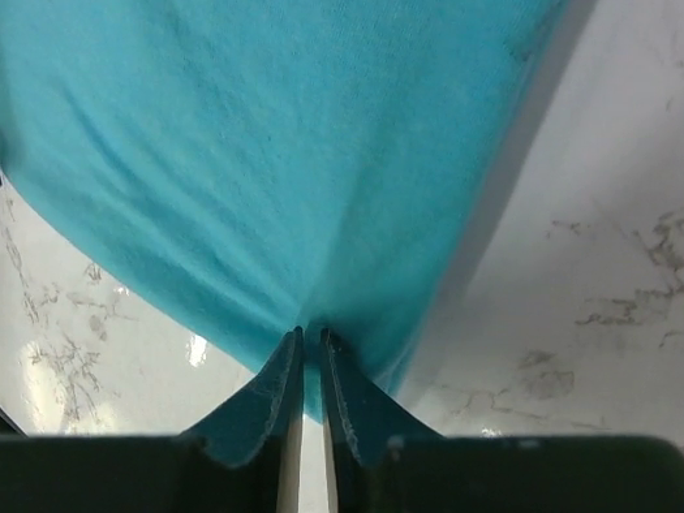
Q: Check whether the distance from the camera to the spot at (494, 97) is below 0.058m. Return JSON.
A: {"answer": false}
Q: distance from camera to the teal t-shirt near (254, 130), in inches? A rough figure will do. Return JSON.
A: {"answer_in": 5}
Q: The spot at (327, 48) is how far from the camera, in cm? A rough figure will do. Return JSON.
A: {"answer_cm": 12}
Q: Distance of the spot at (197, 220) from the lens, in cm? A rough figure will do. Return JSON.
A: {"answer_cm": 16}
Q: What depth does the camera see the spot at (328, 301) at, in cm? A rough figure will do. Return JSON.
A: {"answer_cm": 15}
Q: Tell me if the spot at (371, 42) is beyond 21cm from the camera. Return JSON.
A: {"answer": false}
